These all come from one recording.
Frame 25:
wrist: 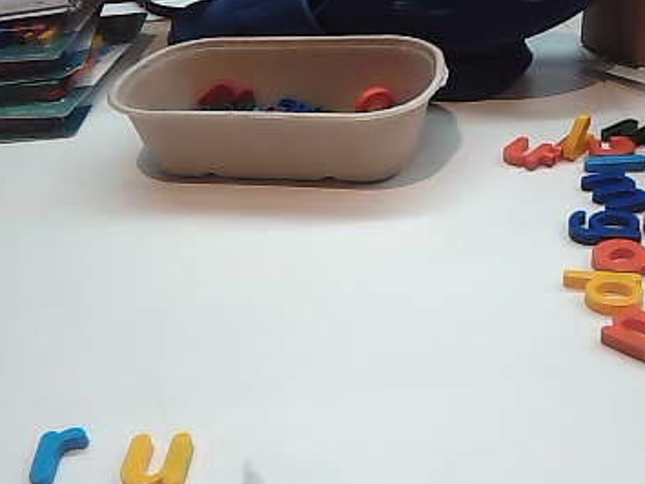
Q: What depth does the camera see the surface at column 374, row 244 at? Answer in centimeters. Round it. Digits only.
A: 41
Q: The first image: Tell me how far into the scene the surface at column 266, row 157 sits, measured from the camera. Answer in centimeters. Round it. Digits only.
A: 45
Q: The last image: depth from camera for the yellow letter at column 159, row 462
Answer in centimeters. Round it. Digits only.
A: 30
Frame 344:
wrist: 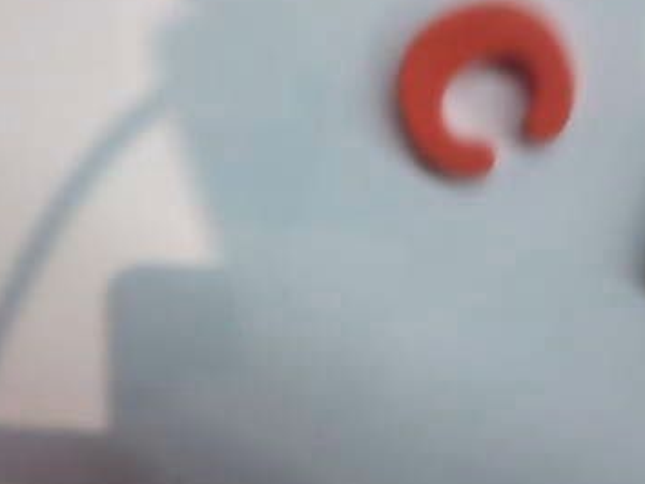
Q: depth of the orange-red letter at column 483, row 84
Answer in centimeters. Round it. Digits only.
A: 11
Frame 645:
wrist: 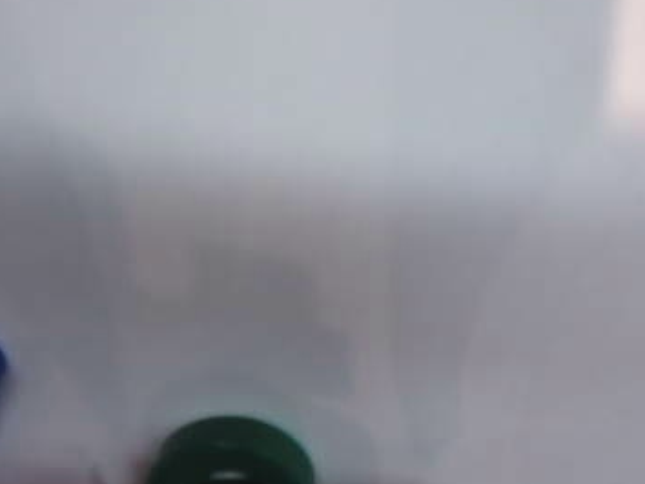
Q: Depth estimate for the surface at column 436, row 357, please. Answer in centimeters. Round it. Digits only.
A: 10
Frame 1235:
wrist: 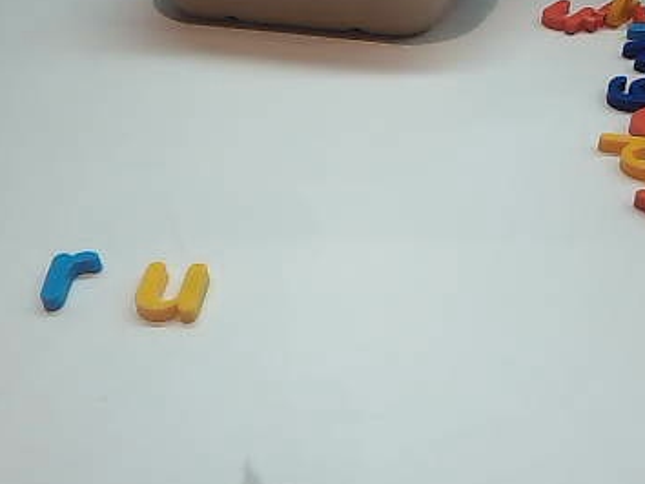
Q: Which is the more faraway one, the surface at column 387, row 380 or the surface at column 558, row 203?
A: surface at column 558, row 203
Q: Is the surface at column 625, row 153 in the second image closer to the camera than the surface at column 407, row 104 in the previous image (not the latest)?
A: no
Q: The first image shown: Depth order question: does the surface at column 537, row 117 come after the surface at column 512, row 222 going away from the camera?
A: yes
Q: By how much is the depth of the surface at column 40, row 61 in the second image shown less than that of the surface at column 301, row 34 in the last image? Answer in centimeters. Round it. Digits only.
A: 31
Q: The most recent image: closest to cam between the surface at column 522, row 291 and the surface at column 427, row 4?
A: surface at column 522, row 291
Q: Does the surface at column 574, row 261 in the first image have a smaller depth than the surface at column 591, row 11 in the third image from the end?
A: no
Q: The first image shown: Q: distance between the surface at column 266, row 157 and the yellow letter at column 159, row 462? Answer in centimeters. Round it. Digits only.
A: 19
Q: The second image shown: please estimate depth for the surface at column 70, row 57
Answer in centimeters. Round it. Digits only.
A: 12
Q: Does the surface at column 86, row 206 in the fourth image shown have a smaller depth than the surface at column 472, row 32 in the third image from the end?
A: no
